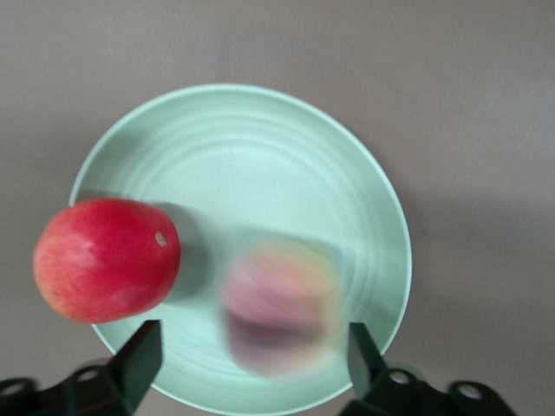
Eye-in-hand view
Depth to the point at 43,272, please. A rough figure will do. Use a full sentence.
The point at 43,272 appears at a camera distance of 17 cm.
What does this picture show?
A wrist-camera view looks down on a pale green plate on a grey-brown surface, with a red fruit at its left edge, a blurry pinkish-yellow round object between two black gripper fingers, and soft shadows.
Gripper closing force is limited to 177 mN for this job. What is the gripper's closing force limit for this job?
177 mN
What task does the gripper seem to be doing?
Moving fruit onto or off a plate
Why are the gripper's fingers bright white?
They aren't white; the gripper's fingers are black.
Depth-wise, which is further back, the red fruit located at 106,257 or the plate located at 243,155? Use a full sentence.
Between the red fruit located at 106,257 and the plate located at 243,155, the greater distance from the camera belongs to the plate.
